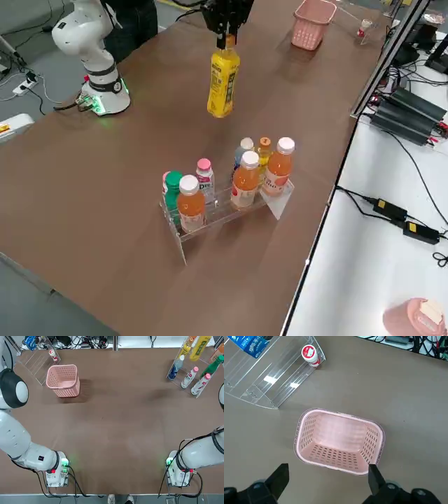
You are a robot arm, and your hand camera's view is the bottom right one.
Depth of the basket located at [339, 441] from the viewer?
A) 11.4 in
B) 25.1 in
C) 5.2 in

B)

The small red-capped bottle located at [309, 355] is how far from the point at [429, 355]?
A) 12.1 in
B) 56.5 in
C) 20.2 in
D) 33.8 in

C)

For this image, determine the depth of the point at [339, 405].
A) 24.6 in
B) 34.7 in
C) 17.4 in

A)

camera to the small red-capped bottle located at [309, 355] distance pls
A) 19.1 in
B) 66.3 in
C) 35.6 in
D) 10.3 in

A)

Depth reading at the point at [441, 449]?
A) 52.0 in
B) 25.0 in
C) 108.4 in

B)

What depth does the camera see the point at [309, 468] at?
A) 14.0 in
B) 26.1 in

B)

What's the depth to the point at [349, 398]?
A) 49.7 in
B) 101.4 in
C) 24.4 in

C)

